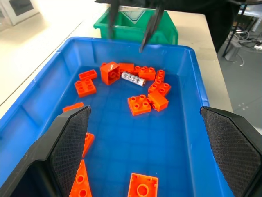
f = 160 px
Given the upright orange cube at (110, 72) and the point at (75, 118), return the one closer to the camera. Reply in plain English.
Checking the upright orange cube at (110, 72) against the point at (75, 118), the one with less depth is the point at (75, 118).
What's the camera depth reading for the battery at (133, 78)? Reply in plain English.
From where the picture was taken, the battery at (133, 78) is about 28.6 centimetres away.
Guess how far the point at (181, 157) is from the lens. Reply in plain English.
The point at (181, 157) is at a depth of 20.4 centimetres.
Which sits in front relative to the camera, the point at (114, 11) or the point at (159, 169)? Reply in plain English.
Of the point at (114, 11) and the point at (159, 169), nearest the camera position is the point at (159, 169).
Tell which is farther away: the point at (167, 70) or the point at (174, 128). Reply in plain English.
Of the point at (167, 70) and the point at (174, 128), the one farther from the camera is the point at (167, 70).
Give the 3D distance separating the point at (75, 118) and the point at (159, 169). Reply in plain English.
The point at (159, 169) lies at a distance from the point at (75, 118) of about 15.2 centimetres.
